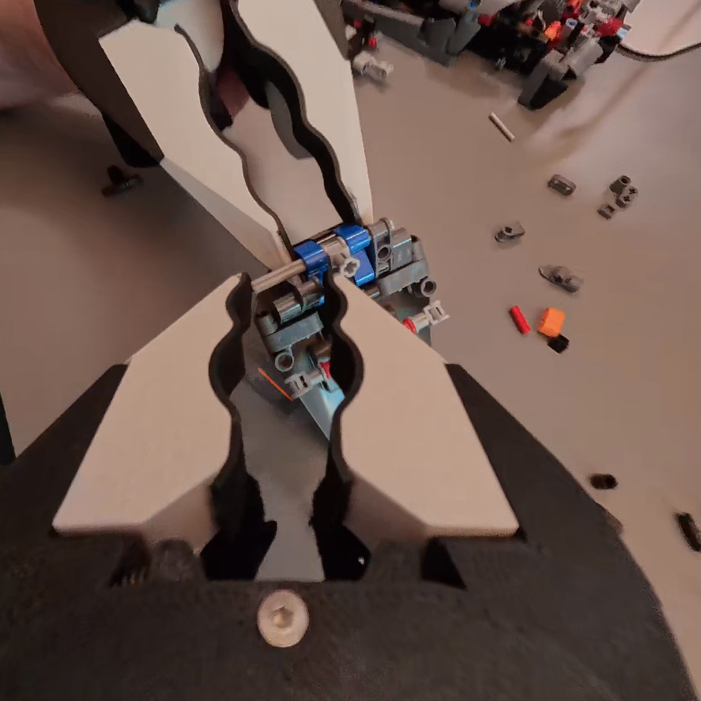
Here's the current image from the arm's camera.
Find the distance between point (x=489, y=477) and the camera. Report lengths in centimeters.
7.6
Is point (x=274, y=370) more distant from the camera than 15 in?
No.
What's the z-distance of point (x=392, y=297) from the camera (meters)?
0.175
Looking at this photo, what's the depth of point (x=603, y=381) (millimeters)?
249
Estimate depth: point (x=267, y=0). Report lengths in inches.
5.2
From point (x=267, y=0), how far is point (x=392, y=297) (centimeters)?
11.2
